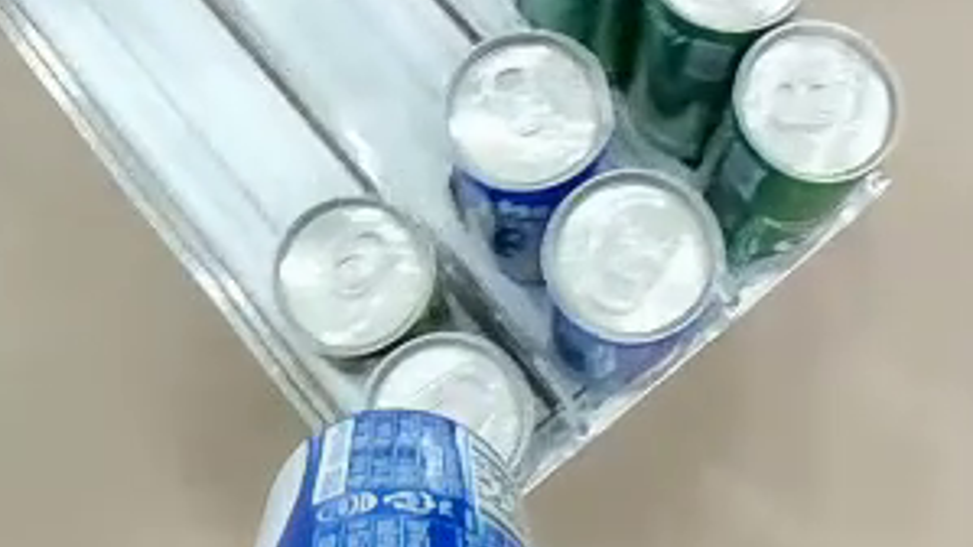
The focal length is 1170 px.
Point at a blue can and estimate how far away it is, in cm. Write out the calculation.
Pixel: (532, 105)
Edge pixels: (447, 108), (582, 181)
Size in pixels = sqrt((582 - 447)^2 + (181 - 108)^2) = 153 px
Actual size: about 4.6 cm
Depth = focal length * actual size / size in pixels = 1170 * 4.6 / 153 = 35.2 cm
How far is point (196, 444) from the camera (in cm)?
49.2
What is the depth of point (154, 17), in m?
0.513
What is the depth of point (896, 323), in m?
0.458
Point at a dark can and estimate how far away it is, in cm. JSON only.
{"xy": [815, 99], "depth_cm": 33.1}
